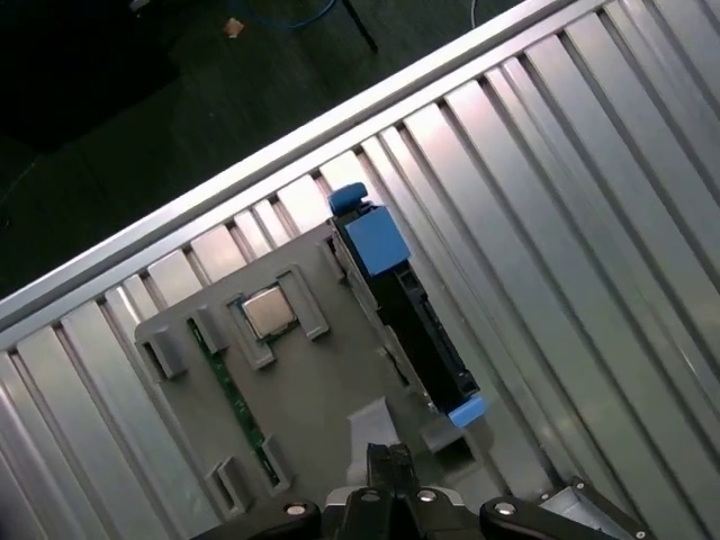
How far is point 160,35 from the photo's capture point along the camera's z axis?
1.209m

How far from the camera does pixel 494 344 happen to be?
354 millimetres

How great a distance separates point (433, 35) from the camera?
48.04 inches

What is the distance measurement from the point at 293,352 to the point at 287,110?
100.7 cm

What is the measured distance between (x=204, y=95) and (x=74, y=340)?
1.032 metres

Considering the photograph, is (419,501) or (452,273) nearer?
(419,501)

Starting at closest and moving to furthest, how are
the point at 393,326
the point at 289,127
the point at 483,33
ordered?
the point at 393,326, the point at 483,33, the point at 289,127

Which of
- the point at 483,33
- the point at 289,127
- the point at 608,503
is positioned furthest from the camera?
the point at 289,127

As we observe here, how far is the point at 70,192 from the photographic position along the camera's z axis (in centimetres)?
118.3

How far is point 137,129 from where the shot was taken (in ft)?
3.916

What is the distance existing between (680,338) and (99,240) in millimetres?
1264

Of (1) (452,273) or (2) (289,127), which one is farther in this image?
(2) (289,127)

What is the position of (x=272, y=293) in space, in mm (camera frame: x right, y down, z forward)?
(-66, 14, 338)

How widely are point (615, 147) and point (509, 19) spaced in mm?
139

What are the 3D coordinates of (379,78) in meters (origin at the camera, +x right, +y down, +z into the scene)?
(0.053, -0.537, 1.210)

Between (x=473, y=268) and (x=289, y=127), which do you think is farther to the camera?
(x=289, y=127)

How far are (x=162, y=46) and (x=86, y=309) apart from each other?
110.9cm

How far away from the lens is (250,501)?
32.2 centimetres

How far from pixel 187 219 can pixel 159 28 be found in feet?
3.730

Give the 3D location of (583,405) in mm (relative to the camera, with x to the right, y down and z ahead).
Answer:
(178, 104, 352)

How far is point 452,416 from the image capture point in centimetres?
18.8

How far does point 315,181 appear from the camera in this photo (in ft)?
1.191

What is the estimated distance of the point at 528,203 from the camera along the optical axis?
1.184 ft
